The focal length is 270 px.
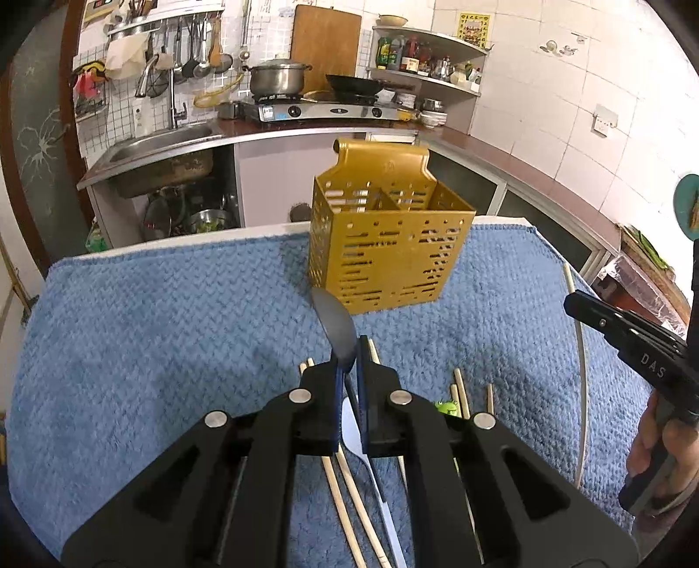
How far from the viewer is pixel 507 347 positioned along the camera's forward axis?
0.941ft

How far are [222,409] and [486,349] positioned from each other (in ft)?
0.942

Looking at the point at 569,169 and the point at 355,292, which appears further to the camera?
the point at 569,169

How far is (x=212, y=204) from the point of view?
4.109 feet

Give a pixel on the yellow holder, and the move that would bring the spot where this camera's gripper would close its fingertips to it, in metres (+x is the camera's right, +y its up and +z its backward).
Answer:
(385, 244), offset (0.032, 0.065, -0.108)

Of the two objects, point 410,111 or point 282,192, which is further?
point 410,111

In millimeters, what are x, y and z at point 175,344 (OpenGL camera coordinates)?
(-178, -67, -231)

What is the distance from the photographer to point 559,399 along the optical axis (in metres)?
0.231

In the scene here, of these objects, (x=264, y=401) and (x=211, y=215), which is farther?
(x=211, y=215)

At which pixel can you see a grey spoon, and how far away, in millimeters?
[336,326], 118 millimeters

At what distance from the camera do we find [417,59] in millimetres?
1230

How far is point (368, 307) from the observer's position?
0.298m

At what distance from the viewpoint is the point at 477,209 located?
43.96 inches

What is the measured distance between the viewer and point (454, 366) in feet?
0.857

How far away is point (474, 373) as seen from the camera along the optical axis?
0.841 feet

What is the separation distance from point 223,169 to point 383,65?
1232 mm

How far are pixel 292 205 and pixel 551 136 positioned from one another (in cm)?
149.6

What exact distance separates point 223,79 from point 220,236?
4.001 ft

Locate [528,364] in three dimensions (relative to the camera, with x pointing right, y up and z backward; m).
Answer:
(0.222, -0.106, -0.269)
